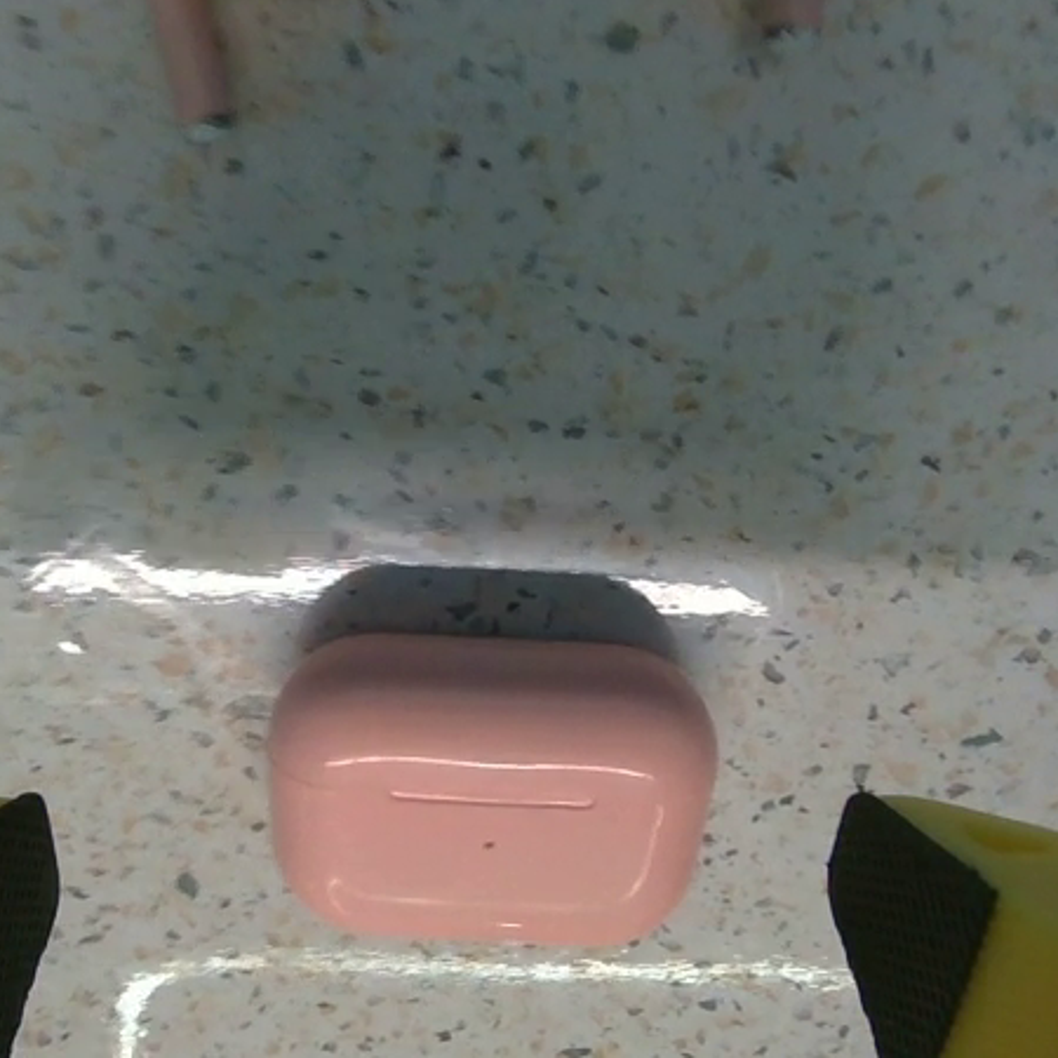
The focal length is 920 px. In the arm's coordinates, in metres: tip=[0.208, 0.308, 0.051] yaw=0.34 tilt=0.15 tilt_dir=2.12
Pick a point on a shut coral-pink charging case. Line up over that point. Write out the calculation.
Shut coral-pink charging case: pixel (490, 788)
Spot straight below the gripper: (444, 720)
Gap right in the picture ≈ 0.005 m
Gap up in the picture ≈ -0.009 m
Picture right, in the arm's axes = (cos(yaw), sin(yaw)) = (cos(0.34), sin(0.34)) = (0.943, 0.333)
Picture up, in the arm's axes = (-sin(yaw), cos(yaw)) = (-0.333, 0.943)
Move = gap right * picture right + gap up * picture up = 0.005 * (0.943, 0.333) + (-0.009) * (-0.333, 0.943) = (0.008, -0.007) m
New position = tip + move = (0.208, 0.308) + (0.008, -0.007) = (0.216, 0.301) m
Distance to move = sqrt(0.008^2 + (-0.007)^2) = 0.011 m
Lined up before the move (within 0.02 m)? 0.011 < 0.02, so yes
